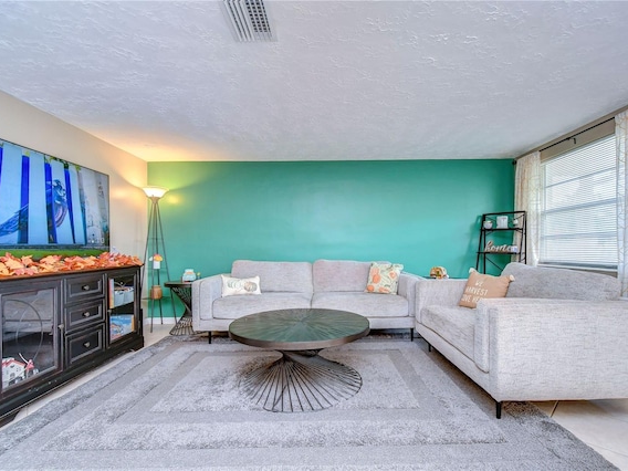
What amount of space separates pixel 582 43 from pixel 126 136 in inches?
154

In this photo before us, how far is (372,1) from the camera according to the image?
140 centimetres

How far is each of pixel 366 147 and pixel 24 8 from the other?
2.89 m

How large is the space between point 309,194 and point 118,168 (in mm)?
2334

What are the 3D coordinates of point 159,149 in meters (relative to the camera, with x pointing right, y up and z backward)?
(-1.87, 1.05, -3.62)

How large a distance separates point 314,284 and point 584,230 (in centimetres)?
303

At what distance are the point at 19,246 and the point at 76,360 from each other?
1.00 m

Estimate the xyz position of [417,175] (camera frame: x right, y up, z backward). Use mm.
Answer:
(1481, 857, -4033)

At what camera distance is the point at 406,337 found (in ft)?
10.2

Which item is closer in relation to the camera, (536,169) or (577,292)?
(577,292)

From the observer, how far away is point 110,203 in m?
3.41

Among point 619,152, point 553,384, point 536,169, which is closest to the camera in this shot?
point 553,384

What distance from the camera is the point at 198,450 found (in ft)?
4.79

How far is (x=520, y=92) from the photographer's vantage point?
2.16 m

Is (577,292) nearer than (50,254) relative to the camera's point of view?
Yes

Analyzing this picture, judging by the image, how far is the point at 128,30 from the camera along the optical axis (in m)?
1.63

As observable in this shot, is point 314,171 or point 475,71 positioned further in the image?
point 314,171

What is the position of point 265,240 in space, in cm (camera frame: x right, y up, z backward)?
(-67, -7, -413)

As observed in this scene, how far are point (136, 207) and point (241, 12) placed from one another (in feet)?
10.6

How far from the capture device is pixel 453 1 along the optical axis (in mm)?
1380

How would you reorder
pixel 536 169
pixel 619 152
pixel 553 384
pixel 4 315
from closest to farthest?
pixel 553 384 < pixel 4 315 < pixel 619 152 < pixel 536 169

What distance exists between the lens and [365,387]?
202cm

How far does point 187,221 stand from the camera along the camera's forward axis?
4.13 metres
